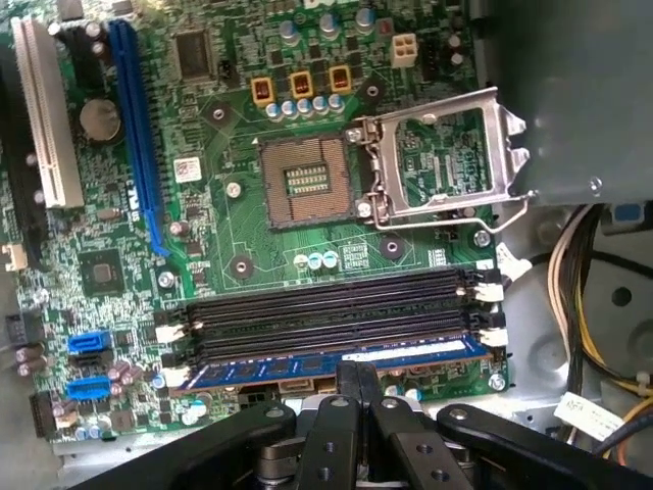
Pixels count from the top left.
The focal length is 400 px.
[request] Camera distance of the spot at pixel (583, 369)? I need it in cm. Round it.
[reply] 20 cm
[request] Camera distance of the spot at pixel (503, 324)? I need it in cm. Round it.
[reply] 18 cm
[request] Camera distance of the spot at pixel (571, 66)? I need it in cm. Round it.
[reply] 13 cm
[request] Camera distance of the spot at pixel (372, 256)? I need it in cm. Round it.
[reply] 20 cm
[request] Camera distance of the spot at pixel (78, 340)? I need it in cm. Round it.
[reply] 20 cm
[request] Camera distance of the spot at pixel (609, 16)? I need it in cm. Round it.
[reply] 11 cm
